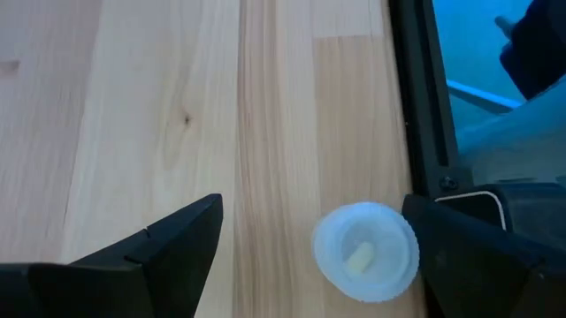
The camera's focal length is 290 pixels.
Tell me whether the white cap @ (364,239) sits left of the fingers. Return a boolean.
false
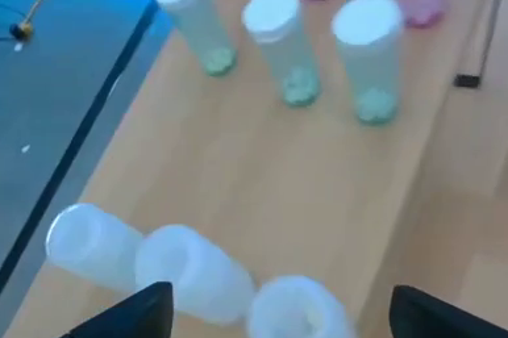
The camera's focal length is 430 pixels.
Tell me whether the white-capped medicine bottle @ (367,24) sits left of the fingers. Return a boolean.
false
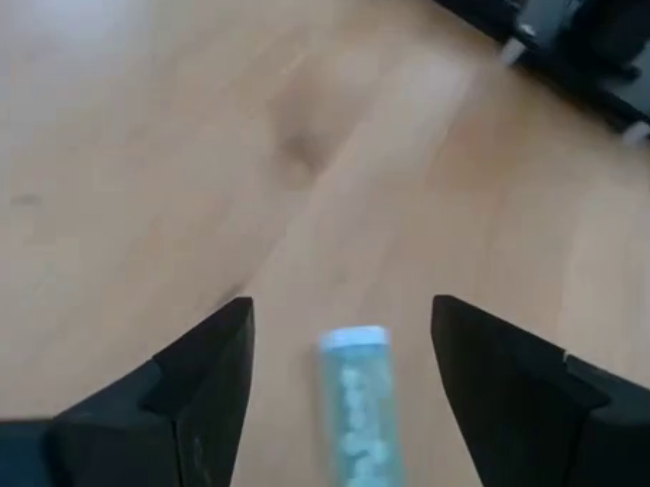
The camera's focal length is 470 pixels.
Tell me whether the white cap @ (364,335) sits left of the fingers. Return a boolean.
false
